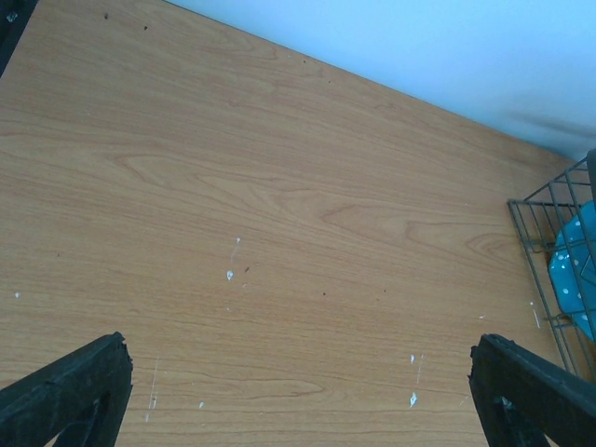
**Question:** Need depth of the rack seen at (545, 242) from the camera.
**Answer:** 50.8 centimeters

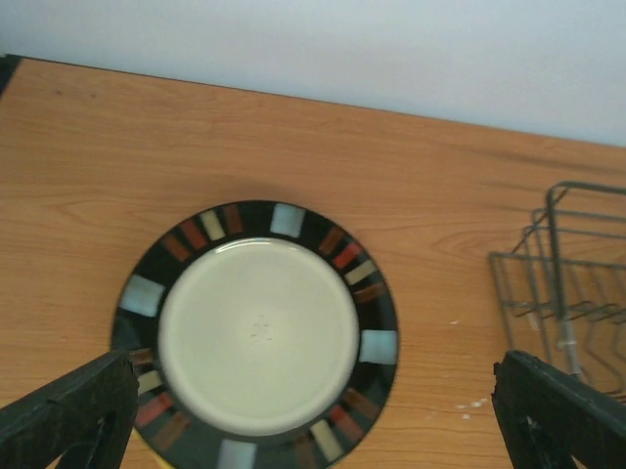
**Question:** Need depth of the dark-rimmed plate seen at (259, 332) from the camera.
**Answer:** 31.4 centimeters

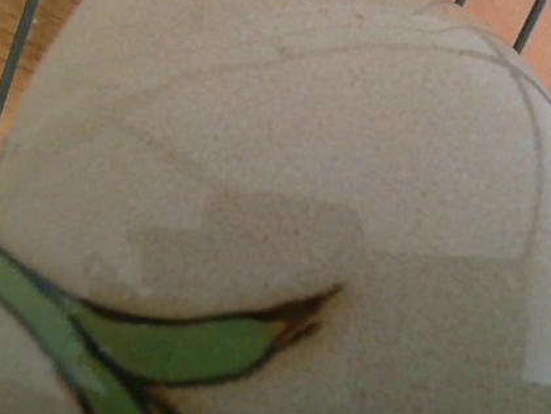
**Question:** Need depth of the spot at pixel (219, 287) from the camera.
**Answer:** 5.7 centimeters

